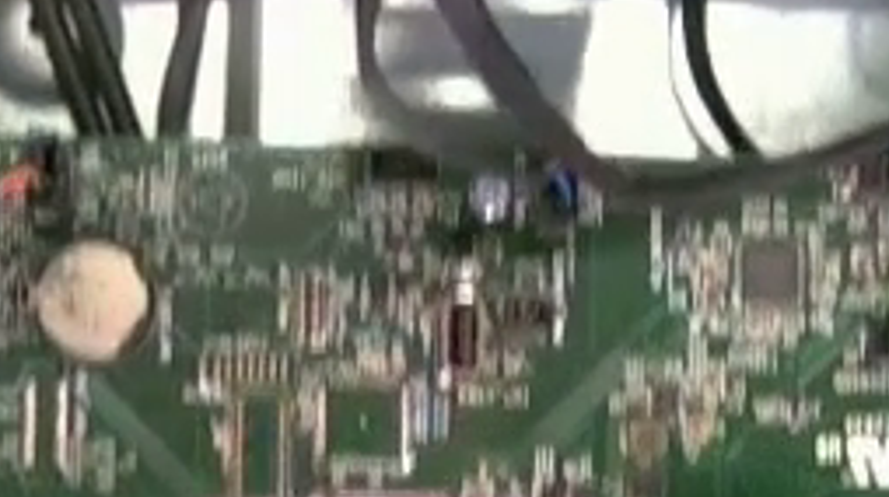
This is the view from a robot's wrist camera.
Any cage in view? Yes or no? no
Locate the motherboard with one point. (295, 365)
